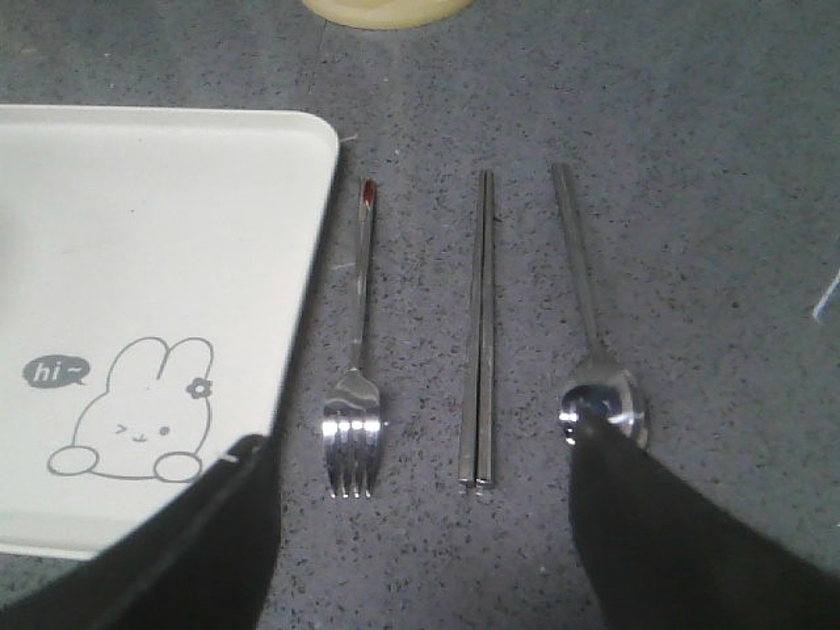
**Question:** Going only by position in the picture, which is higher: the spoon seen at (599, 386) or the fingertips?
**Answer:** The spoon seen at (599, 386)

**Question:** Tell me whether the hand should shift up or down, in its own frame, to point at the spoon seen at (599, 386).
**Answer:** Down

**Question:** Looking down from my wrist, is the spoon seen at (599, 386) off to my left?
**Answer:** No

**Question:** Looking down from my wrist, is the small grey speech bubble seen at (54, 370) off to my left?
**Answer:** Yes

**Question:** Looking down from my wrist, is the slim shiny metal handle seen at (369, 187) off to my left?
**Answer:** Yes

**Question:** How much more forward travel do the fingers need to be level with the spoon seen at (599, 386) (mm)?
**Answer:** About 160 mm

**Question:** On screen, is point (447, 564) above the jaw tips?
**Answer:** No

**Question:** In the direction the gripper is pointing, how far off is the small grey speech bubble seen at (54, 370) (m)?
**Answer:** About 0.178 m

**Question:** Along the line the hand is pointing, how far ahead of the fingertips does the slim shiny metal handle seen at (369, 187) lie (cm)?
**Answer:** About 27.1 cm

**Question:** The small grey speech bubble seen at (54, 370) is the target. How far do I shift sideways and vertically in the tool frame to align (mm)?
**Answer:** 175 mm left; 69 mm down

